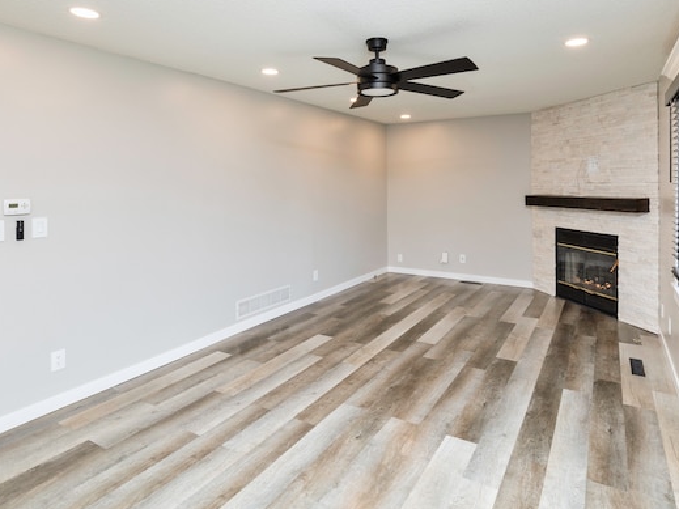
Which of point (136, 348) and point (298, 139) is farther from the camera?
point (298, 139)

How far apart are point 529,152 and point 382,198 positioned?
2297 millimetres

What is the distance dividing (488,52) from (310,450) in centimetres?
303

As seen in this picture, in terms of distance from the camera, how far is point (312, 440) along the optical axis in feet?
9.00

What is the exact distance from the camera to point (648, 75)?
13.8 feet

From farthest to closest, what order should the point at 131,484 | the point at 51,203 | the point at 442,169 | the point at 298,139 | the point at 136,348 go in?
the point at 442,169 > the point at 298,139 > the point at 136,348 > the point at 51,203 > the point at 131,484

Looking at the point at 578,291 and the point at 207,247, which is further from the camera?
the point at 578,291

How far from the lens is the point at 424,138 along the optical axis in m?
7.22

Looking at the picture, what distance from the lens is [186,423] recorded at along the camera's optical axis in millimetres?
2976

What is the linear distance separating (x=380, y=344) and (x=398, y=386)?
92 cm

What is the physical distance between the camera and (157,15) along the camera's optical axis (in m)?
2.72

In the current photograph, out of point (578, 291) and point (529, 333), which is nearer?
point (529, 333)

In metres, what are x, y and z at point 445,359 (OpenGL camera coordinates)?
(0.91, -0.89, -3.96)

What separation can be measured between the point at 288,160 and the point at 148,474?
3659mm

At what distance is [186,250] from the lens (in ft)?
13.6

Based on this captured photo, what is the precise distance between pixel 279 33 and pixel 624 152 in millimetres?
3842

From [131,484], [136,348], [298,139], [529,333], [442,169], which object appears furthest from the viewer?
[442,169]

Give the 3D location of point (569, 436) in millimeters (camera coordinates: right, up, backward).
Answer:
(1361, -1074, -2725)

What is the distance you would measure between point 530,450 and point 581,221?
12.3 ft

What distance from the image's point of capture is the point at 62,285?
3228mm

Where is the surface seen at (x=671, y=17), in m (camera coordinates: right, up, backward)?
(2.00, 1.43, -2.78)

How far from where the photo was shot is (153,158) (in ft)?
12.4

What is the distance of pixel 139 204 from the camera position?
370cm
